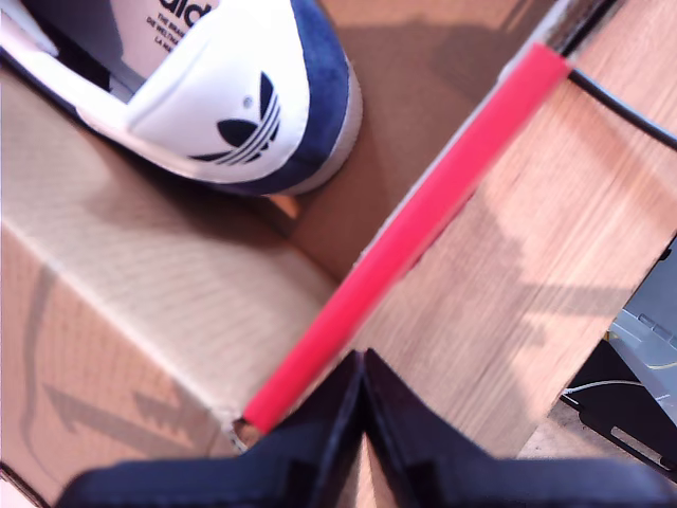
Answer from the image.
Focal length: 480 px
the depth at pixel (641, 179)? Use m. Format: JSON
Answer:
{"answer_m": 0.168}
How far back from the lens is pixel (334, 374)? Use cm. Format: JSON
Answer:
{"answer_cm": 11.4}
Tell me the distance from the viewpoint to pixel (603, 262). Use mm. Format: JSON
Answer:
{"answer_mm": 175}
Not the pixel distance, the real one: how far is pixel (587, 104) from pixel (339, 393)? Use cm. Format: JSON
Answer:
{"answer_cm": 13.6}
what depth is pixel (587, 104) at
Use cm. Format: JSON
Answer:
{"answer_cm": 16.8}
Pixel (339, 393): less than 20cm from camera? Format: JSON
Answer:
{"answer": true}
